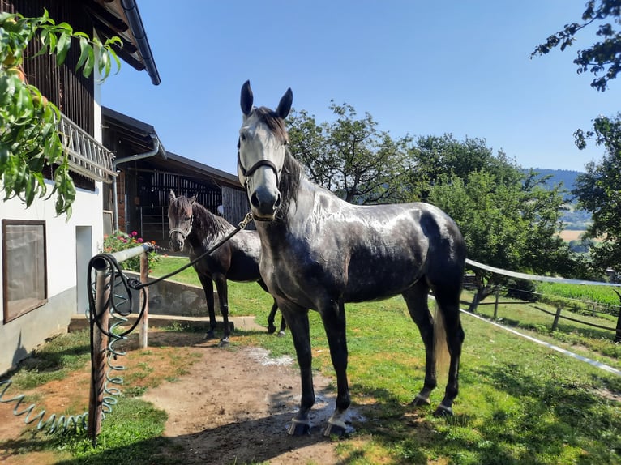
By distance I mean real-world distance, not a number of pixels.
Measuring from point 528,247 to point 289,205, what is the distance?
19.6 metres

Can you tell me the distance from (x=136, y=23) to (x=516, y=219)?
60.7 ft

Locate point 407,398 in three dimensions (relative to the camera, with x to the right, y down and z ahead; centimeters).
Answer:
(97, 166, 364)

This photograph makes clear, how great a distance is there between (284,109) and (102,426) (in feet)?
9.40

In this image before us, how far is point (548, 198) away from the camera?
67.2 ft

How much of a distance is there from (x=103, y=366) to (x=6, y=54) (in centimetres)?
224

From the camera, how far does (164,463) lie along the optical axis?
2.51m

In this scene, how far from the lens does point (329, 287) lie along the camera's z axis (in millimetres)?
2676

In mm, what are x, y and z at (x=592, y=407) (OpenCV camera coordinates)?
(2743, 1709, 3535)

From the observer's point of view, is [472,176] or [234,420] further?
[472,176]

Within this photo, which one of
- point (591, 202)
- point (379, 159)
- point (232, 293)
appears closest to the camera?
point (232, 293)

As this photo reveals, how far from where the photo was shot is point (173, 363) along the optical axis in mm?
4605

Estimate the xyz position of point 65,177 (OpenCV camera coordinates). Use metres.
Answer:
(-1.04, -0.23, 1.54)

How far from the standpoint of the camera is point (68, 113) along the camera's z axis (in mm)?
6086

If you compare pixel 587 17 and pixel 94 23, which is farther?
pixel 94 23

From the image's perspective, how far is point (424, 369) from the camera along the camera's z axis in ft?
14.9

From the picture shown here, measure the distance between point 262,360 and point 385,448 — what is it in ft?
8.24

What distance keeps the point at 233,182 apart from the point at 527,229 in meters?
14.6

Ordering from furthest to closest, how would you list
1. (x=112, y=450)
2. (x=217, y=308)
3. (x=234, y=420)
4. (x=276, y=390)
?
(x=217, y=308) > (x=276, y=390) > (x=234, y=420) > (x=112, y=450)

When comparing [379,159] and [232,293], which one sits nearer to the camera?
[232,293]

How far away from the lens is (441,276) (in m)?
3.35

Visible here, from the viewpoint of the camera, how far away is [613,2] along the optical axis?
10.5 feet

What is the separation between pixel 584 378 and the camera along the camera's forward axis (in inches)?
179
